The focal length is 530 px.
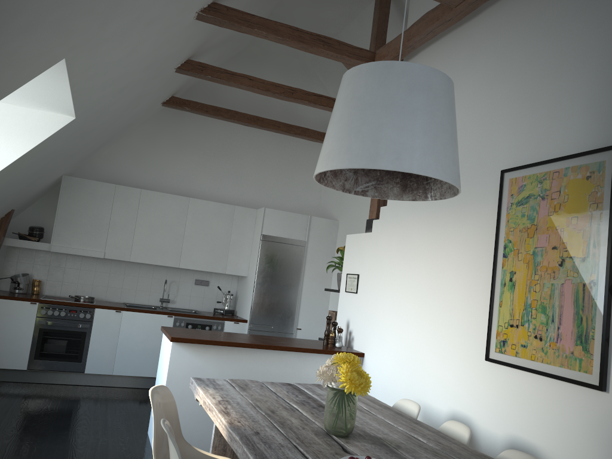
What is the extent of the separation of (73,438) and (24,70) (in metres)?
2.87

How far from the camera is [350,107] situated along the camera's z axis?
2357 mm

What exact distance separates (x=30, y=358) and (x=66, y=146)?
7.92 feet

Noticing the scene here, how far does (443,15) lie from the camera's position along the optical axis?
385 centimetres

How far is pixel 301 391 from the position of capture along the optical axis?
329cm

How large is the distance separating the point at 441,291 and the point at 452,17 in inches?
78.0

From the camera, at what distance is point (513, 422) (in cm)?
296

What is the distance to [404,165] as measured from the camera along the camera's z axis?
7.20 feet

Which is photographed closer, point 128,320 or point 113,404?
point 113,404

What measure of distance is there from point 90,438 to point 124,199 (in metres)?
3.06

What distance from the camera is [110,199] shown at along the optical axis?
6.43m

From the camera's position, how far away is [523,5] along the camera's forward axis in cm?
343

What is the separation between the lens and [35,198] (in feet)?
20.8

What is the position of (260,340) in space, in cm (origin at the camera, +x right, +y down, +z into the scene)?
(-39, 96, 457)

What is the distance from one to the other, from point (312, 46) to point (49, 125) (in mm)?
2319

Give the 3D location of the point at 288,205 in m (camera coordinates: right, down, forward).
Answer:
(-0.25, -0.35, 7.75)

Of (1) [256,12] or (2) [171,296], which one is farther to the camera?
(2) [171,296]

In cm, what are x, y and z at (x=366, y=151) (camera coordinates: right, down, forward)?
(26, -33, 223)

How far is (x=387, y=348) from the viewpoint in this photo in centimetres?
432

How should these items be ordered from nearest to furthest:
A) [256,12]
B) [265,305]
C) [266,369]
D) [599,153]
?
[599,153] → [266,369] → [256,12] → [265,305]

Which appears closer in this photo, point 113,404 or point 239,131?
point 113,404

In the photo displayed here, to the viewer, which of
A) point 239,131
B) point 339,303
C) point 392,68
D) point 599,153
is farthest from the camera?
point 239,131

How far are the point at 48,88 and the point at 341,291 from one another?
10.2 ft
